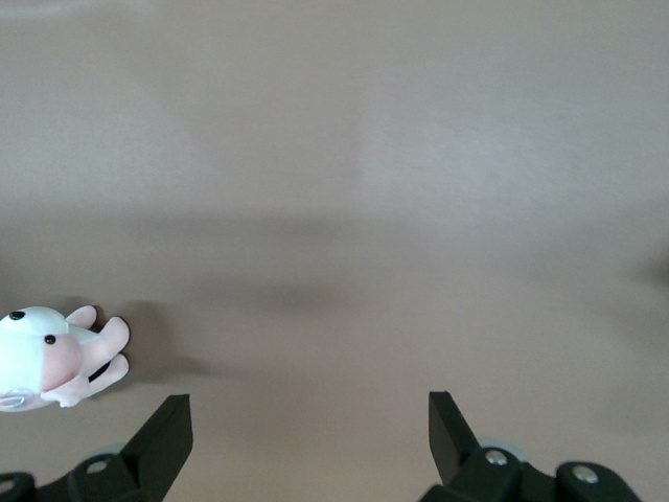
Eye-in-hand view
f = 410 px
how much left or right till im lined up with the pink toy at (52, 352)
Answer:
Left: 29.9 centimetres
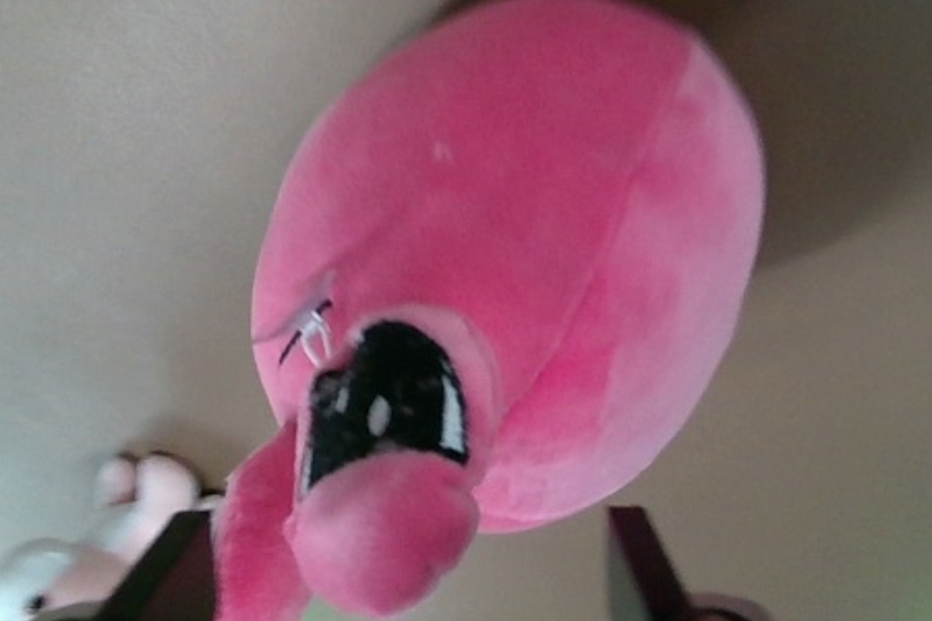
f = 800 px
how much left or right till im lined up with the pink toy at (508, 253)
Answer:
Right: 2.1 centimetres
